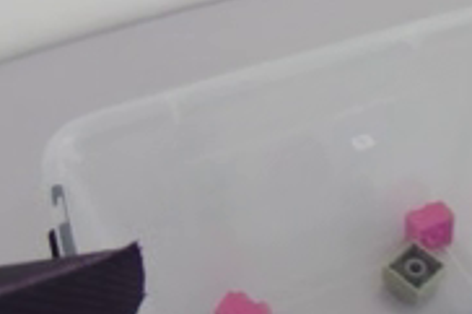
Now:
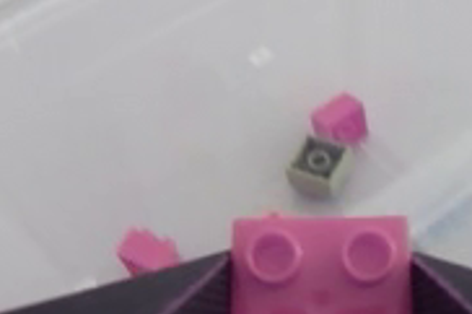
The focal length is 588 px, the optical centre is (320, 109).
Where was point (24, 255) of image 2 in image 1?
hidden
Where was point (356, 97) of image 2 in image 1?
[449, 207]
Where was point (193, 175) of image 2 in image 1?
[293, 248]
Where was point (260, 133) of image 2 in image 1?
[359, 222]
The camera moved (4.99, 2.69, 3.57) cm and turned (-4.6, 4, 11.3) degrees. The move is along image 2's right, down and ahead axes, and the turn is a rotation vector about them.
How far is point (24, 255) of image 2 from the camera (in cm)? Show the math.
Same point in image 1: hidden, so can't triangulate
Depth ≈ 28.6 cm
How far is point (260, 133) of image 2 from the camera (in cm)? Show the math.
Same point in image 1: (359, 222)
Lens distortion: small
With the camera's turn undone = (359, 222) rotated by (4.6, -4, -11.3) degrees = (334, 168)
Disparity in x = 334 − 260 = 74 px
Pixels from centre = 334 − 320 = 14 px
Depth = (focal length × move right − pixels from centre × move ahead) ÷ disparity = (588 × 4.99 − 14 × 3.57) ÷ 74 = (2934.12 − 49.98) ÷ 74 = 2884.14 ÷ 74 = 39.0 cm
